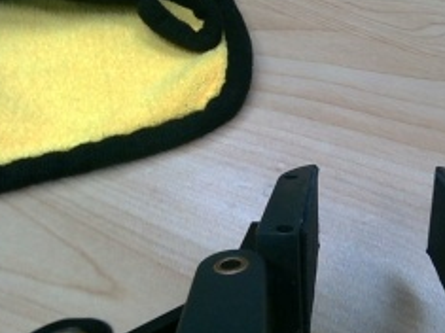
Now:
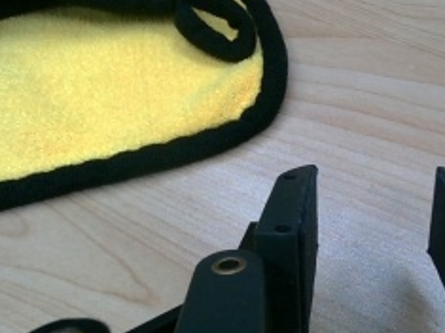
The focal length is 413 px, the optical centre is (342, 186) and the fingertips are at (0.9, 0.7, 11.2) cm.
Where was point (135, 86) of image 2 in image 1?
[95, 77]
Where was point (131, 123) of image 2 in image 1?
[92, 115]
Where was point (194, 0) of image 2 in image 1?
out of view
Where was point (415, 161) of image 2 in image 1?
[380, 149]
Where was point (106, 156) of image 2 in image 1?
[67, 148]
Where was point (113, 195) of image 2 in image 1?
[72, 188]
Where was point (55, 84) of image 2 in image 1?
[9, 75]
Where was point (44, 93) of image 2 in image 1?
out of view
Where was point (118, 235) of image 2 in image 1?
[79, 228]
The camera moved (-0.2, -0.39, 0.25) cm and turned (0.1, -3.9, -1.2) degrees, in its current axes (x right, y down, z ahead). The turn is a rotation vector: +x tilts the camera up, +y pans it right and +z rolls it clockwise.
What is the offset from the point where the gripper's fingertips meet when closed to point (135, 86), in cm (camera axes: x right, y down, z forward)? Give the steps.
Match in image 1: (95, 77)
Lens distortion: small
Corrected for the turn = (95, 77) rotated by (-0.1, 3.9, 1.2) degrees = (134, 77)
Shift in y = 77 - 86 = -9 px, too small to triangulate
Depth: about 16.2 cm
Right of the camera = (x - centre x) * depth / focal length = (135 - 342) * 16.2 / 413 = -8.1 cm
Down from the camera = (y - centre y) * depth / focal length = (86 - 186) * 16.2 / 413 = -3.9 cm
Offset = (right, down, depth) - fingertips = (-8.1, -3.9, 16.2) - (0.9, 0.7, 11.2) = (-9.0, -4.6, 5.0) cm
Between the fingers? no
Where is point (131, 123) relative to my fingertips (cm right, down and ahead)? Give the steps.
Match in image 1: (92, 115)
Lens distortion: small
Corrected for the turn = (92, 115) rotated by (-0.1, 3.9, 1.2) degrees = (130, 114)
Shift in y = 114 - 123 = -9 px, too small to triangulate
Depth: about 15.0 cm
Right of the camera = (x - centre x) * depth / focal length = (131 - 342) * 15.0 / 413 = -7.7 cm
Down from the camera = (y - centre y) * depth / focal length = (123 - 186) * 15.0 / 413 = -2.3 cm
Offset = (right, down, depth) - fingertips = (-7.7, -2.3, 15.0) - (0.9, 0.7, 11.2) = (-8.6, -3.0, 3.8) cm
Between the fingers? no
